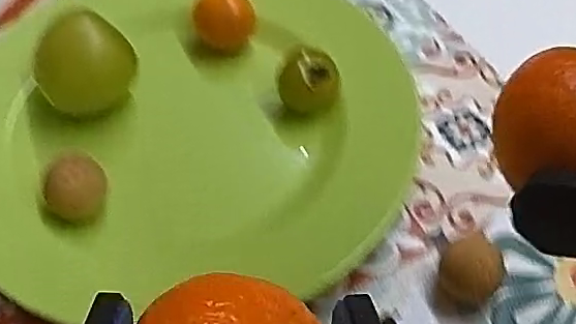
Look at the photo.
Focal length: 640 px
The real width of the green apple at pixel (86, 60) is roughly 0.047m.
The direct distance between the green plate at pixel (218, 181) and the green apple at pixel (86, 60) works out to 0.078m.
